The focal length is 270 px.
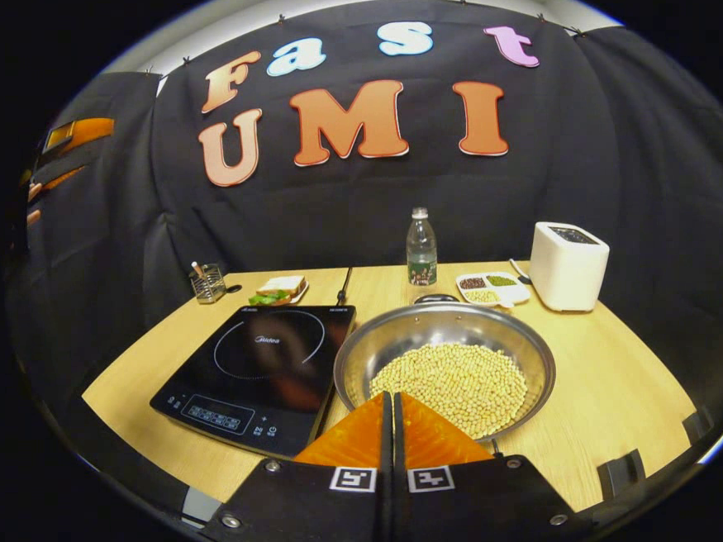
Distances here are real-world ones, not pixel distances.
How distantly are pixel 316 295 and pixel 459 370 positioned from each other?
0.388 metres

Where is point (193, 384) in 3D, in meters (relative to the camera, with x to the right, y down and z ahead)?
(-0.229, 0.165, 0.269)

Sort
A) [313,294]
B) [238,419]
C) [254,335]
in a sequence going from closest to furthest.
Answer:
[238,419] → [254,335] → [313,294]

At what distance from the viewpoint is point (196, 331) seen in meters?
0.483

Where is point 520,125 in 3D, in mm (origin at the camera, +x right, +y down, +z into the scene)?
(461, -511, 578)

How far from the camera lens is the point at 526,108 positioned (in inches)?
21.56

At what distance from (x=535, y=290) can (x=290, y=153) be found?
2.604ft

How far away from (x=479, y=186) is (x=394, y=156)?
265mm

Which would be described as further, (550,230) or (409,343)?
(550,230)

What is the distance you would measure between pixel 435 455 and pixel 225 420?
0.249m

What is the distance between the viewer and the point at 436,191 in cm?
70.8

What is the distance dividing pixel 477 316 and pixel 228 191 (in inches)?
33.40

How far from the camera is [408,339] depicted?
1.180 ft

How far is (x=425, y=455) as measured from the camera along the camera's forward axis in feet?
0.251

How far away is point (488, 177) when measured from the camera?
0.664m

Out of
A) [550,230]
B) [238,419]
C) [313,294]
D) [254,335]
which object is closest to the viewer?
[238,419]

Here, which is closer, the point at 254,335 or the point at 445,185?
the point at 254,335

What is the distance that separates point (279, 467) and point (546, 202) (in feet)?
2.955

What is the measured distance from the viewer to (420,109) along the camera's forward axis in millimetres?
617

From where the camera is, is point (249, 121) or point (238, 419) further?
point (249, 121)

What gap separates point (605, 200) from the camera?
1.877ft

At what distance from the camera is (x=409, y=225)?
0.757 metres

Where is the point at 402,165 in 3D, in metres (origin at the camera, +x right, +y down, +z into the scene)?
(0.111, -0.342, 0.693)
